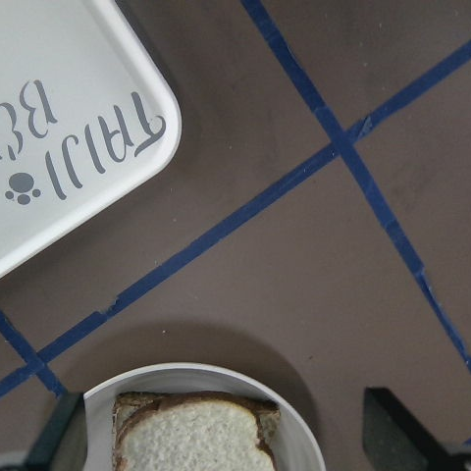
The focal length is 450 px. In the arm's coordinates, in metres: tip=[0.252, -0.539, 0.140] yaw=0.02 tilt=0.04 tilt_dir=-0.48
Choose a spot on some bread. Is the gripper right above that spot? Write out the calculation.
Bread: at (206, 431)
Going straight down, the gripper lands at: (199, 300)
Error right in the image ≈ 0.002 m
Error up in the image ≈ -0.080 m
Image right, in the arm's axes = (cos(yaw), sin(yaw)) = (cos(0.02), sin(0.02)) = (1.000, 0.020)
Image up, in the arm's axes = (-sin(yaw), cos(yaw)) = (-0.020, 1.000)
Move = error right · image right + error up · image up = 0.002 · (1.000, 0.020) + (-0.080) · (-0.020, 1.000) = (0.004, -0.080) m
Goal = tip + move = (0.252, -0.539) + (0.004, -0.080) = (0.256, -0.619) m
Distance to move = √(0.004² + (-0.080)²) = 0.080 m
Lined up (within 0.02 m)? 0.080 ≥ 0.02, so no
